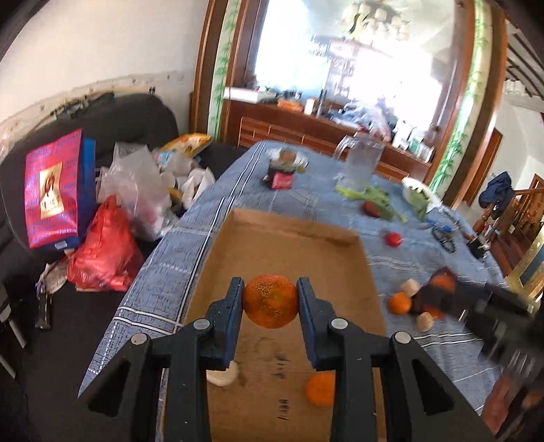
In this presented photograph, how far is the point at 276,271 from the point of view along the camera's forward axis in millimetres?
272

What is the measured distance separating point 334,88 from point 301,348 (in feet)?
4.03

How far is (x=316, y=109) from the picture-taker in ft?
3.31

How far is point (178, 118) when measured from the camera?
1.27 m

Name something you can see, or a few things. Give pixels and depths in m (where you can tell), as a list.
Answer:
- pale round fruit [223, 375]: 0.138 m
- glass jar [286, 161]
- open cardboard box [288, 223]: 0.314 m
- clear jug [361, 161]
- blue cloth [189, 237]: 0.279 m

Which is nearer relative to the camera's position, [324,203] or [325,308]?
[325,308]

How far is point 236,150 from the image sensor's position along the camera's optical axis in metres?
1.11

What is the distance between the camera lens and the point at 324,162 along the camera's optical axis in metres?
0.62

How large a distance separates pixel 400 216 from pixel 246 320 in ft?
1.49

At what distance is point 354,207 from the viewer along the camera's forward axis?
44.5cm

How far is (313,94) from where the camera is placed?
1.06 metres

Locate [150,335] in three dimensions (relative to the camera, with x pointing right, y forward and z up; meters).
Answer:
(-0.120, 0.161, -0.111)

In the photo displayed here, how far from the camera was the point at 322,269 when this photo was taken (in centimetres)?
28.9

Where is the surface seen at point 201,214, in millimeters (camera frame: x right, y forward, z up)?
(-110, 319, 10)

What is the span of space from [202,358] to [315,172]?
1.753 feet

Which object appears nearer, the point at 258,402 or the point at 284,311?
the point at 284,311

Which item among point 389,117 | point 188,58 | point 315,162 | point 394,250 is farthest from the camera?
point 188,58

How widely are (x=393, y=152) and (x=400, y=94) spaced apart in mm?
370
